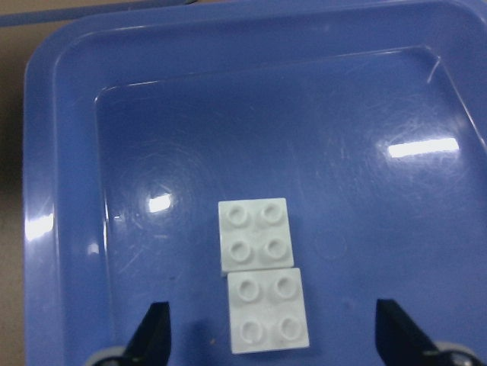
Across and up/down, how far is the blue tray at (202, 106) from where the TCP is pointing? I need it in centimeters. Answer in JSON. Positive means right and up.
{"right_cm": -3.7, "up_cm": 9.6}

